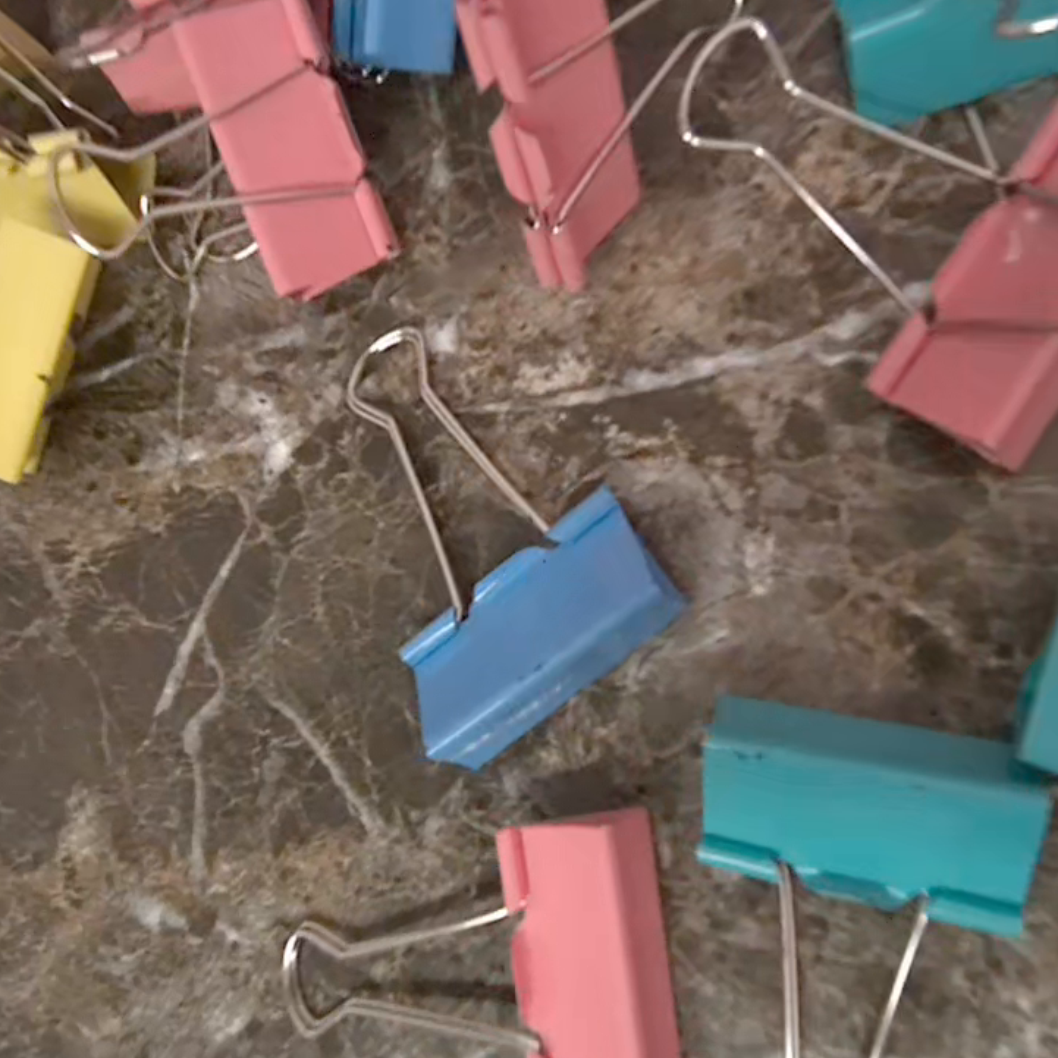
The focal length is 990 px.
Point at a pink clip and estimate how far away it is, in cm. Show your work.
Position in the image: (596, 1007)
Endpoints: (518, 1002), (671, 982)
Size in pixels = √((671 - 518)² + (1002 - 982)²) = 154 px
True size ≈ 2.8 cm
Depth = focal length · true size / size in pixels = 990 · 2.8 / 154 = 18.0 cm
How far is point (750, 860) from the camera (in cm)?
16.8
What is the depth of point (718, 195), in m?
0.186
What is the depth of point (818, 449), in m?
0.177
